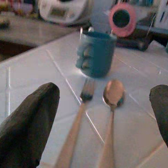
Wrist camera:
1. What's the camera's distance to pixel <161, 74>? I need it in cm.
Approx. 35.1cm.
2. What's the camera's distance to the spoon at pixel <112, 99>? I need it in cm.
Approx. 22.7cm.
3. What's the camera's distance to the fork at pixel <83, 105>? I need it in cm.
Approx. 21.6cm.
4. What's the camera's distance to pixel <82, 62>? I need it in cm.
Approx. 27.9cm.
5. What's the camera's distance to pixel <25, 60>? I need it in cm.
Approx. 35.2cm.
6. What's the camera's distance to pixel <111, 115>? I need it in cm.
Approx. 20.1cm.
